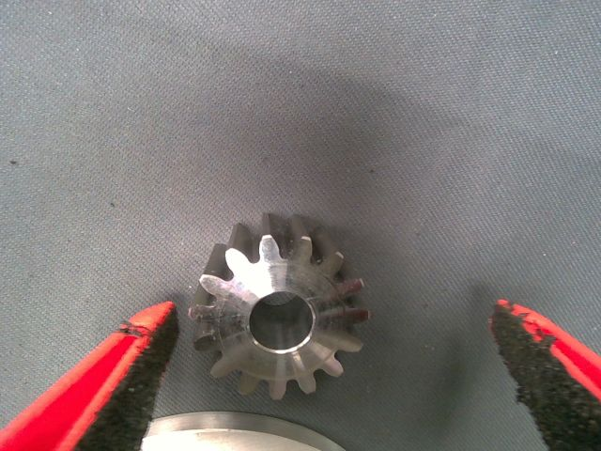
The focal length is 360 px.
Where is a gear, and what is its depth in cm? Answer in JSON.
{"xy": [272, 307], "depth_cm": 9.8}
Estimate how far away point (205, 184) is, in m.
0.10
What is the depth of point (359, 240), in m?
0.10
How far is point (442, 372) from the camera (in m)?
0.12
